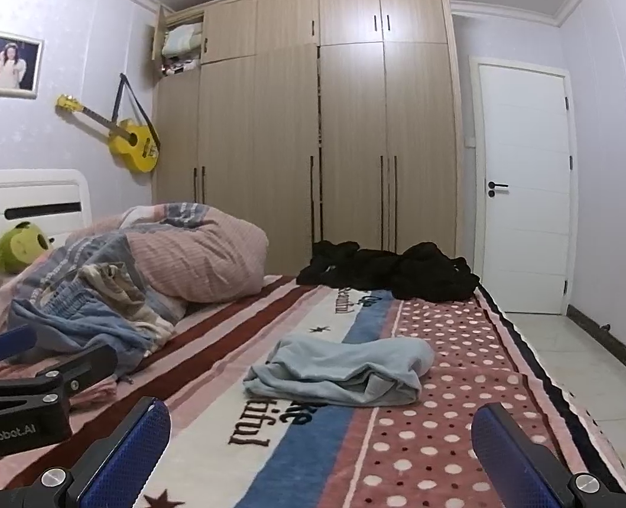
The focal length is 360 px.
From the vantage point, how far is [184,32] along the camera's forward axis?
2.290 meters

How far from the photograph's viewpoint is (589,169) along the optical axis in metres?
2.071

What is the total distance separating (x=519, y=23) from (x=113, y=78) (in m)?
3.120

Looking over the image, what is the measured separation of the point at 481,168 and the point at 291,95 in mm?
1480

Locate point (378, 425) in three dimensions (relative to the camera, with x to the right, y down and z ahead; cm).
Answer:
(8.8, 22.6, 44.3)

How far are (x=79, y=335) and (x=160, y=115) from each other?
95.04 inches

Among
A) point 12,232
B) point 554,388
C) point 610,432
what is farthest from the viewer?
point 12,232

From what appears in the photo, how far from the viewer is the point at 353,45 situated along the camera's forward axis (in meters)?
2.070

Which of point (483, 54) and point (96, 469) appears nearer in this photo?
point (96, 469)

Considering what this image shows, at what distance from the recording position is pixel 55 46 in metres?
1.485

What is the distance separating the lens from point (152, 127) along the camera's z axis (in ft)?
7.914

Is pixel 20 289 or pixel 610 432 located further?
pixel 610 432

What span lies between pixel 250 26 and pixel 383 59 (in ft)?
3.193

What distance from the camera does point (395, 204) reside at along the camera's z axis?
215.6 centimetres

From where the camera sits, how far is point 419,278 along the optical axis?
3.584ft

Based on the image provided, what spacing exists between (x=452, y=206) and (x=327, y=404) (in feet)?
6.026

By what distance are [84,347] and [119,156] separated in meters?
2.089

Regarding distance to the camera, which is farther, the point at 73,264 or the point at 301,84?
the point at 301,84

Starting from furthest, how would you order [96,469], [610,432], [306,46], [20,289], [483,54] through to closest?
[483,54]
[306,46]
[610,432]
[20,289]
[96,469]

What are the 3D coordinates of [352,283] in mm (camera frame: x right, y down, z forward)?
(138, 102, 1270)

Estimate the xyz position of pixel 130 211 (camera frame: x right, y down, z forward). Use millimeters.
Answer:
(-662, -171, 1209)

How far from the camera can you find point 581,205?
2.248m

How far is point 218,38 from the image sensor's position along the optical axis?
2.273 metres
